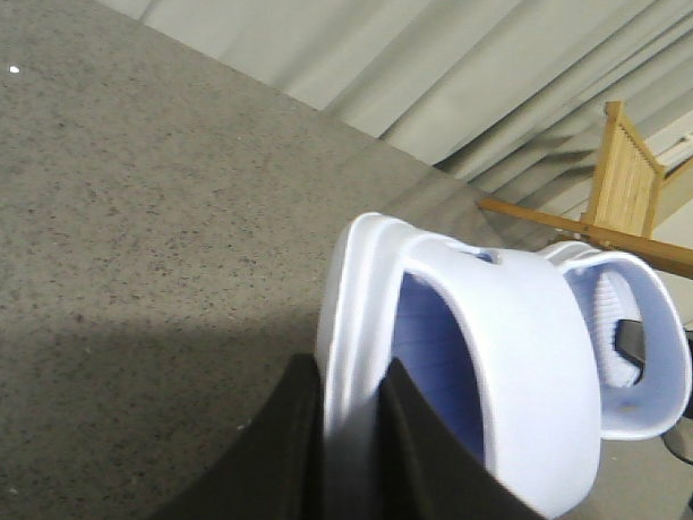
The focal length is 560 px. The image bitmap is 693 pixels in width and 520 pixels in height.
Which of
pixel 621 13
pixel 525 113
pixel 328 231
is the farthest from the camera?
pixel 525 113

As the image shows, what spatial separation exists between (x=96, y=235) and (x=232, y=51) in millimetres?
310

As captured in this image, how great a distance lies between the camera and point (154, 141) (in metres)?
0.434

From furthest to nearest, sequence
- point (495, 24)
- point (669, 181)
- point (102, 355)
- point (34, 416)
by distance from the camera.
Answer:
point (669, 181)
point (495, 24)
point (102, 355)
point (34, 416)

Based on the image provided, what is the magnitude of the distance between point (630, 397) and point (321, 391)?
1.079 feet

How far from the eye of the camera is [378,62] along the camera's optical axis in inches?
26.71

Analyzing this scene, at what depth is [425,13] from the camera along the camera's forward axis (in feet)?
2.085

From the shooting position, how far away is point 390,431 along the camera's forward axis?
90 millimetres

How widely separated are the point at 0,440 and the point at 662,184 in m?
1.334

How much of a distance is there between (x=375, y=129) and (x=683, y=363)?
0.539 meters

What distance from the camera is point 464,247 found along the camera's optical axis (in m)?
0.146

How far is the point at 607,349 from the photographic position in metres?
0.369

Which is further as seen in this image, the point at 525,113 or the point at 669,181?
the point at 669,181

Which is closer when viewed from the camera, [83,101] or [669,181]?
[83,101]

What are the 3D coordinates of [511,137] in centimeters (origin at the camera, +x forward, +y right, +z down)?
(97.8, 29.0, -21.5)

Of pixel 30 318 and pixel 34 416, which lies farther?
pixel 30 318

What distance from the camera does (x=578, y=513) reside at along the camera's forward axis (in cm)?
64.1

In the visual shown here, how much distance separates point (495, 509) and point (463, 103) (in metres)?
0.824

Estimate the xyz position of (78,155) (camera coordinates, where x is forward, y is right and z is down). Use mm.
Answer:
(367, -176, -68)

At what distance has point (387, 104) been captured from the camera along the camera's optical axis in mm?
758

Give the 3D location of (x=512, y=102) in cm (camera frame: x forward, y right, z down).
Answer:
(88.1, 26.3, -25.0)

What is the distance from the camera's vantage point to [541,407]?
13.1 centimetres

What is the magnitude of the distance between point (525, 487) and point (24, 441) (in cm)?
22.5
